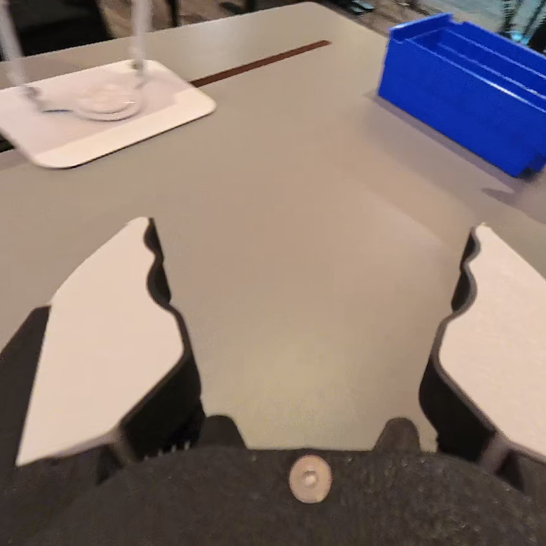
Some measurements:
Tell me which of the grey table @ <303, 166> and pixel <208, 398> is more distant from the lens.
the grey table @ <303, 166>

Not the pixel distance, the real one: how far is the grey table @ <303, 166> from pixel <199, 53>? Answer in centimetres.
around 30.7cm

what depth is pixel <199, 53> at
Answer in centimetres.
around 56.0cm

In this image, which is closer: pixel <378, 408> or pixel <348, 172>?
pixel <378, 408>

